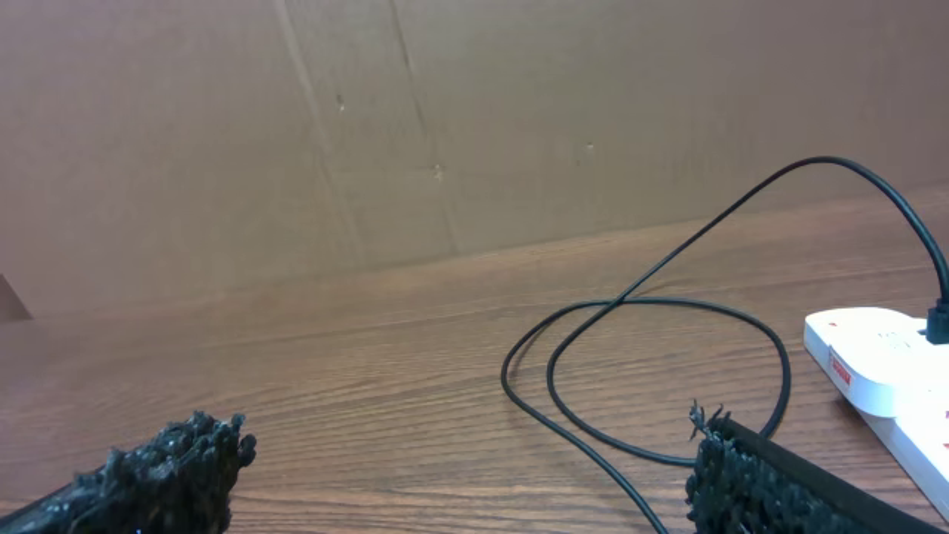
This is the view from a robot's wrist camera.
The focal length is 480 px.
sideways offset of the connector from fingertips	right 0.24 metres
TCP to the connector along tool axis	0.14 metres
